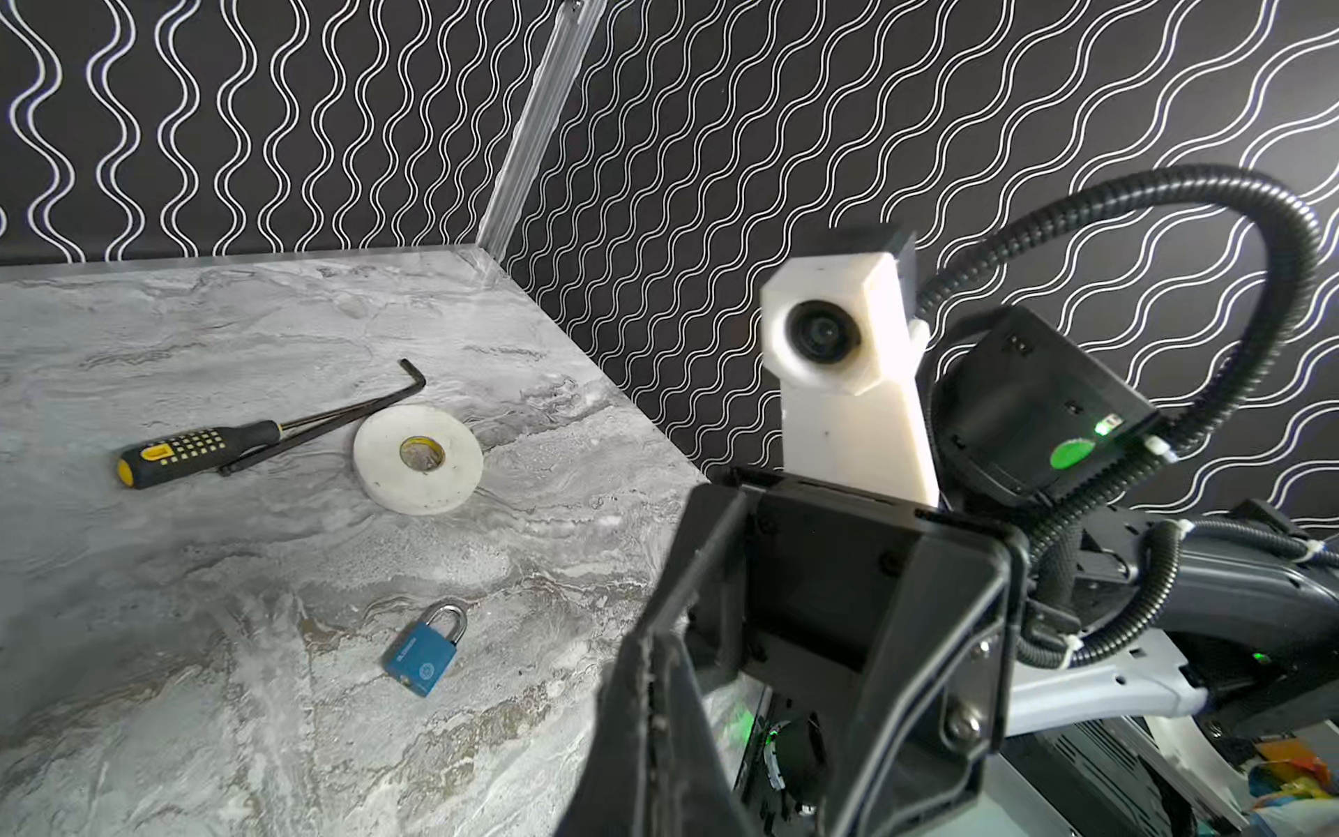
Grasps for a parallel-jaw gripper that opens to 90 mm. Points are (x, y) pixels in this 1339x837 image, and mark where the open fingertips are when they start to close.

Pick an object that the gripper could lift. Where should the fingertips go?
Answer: [[400, 622], [464, 665]]

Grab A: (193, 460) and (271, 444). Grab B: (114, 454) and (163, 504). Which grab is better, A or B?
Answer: B

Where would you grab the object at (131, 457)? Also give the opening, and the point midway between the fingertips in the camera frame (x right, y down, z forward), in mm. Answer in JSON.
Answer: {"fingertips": [[217, 418], [245, 491]], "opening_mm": 71, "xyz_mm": [-341, 48, 374]}

